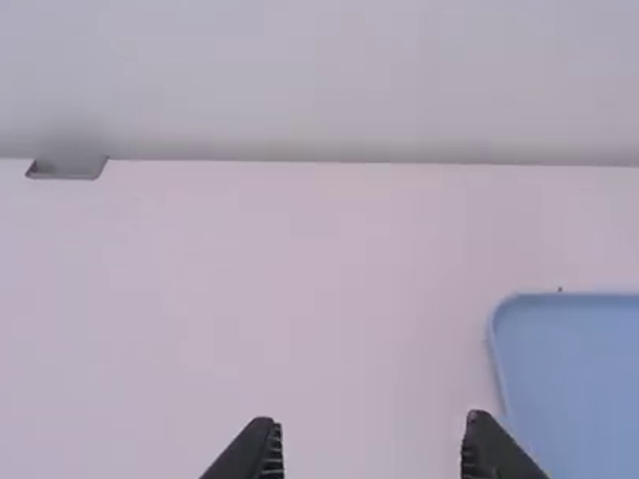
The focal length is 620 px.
**Question:** What distance is pixel (x=181, y=76) from the camera at?
[1] 549 mm
[2] 329 mm
**Answer:** 1

**Question:** camera to pixel (x=250, y=125) distance pls
[1] 364 mm
[2] 230 mm
[3] 577 mm
[4] 145 mm
**Answer:** 3

**Question:** What is the depth value of pixel (x=487, y=339)?
[1] 125 mm
[2] 413 mm
[3] 227 mm
**Answer:** 2

**Question:** Could you work out the distance between pixel (x=337, y=470) and pixel (x=181, y=76)?
[1] 584 mm
[2] 362 mm
**Answer:** 2

**Question:** What's the camera depth reading for pixel (x=438, y=332)?
[1] 418 mm
[2] 755 mm
**Answer:** 1

**Question:** Between pixel (x=337, y=470) and pixel (x=446, y=62), which is further from where the shot was taken?
[1] pixel (x=446, y=62)
[2] pixel (x=337, y=470)
**Answer:** 1

